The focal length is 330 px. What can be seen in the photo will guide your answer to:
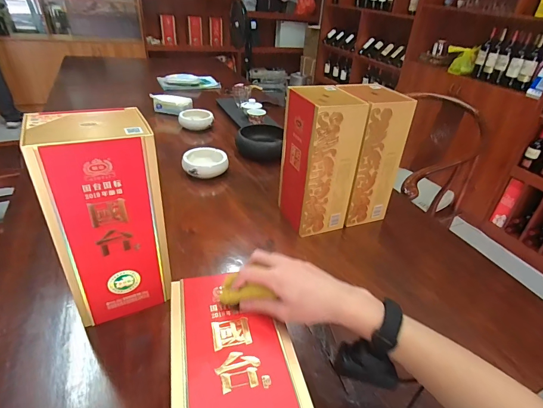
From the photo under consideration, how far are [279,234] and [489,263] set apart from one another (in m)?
0.475

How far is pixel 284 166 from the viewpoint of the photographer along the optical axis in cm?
79.5

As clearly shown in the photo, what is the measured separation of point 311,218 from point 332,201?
2.43 inches

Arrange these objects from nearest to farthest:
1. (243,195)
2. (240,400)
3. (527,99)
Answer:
1. (240,400)
2. (243,195)
3. (527,99)

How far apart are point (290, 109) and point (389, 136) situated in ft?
0.721

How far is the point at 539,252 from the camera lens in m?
2.150

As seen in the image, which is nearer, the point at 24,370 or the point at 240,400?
the point at 240,400

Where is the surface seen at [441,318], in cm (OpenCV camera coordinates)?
(31.2, 20.9, 59.1)

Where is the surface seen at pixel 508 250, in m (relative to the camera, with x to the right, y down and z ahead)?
(1.725, 0.339, 2.324)

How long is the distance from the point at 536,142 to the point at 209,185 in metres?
2.133

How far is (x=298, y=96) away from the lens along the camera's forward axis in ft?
2.199

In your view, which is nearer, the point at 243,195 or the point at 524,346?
the point at 524,346

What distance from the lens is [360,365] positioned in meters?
0.366

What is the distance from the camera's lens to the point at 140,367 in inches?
19.50

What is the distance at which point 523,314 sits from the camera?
0.618m

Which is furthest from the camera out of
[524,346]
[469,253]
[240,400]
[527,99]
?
[527,99]

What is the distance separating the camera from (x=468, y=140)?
1567 mm

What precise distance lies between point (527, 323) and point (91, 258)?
766mm

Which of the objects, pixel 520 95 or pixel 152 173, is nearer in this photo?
pixel 152 173

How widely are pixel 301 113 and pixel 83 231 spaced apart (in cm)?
43.4

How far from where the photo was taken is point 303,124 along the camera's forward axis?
671 mm

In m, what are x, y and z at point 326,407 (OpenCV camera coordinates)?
(0.077, 0.282, 0.456)

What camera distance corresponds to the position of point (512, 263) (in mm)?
2309
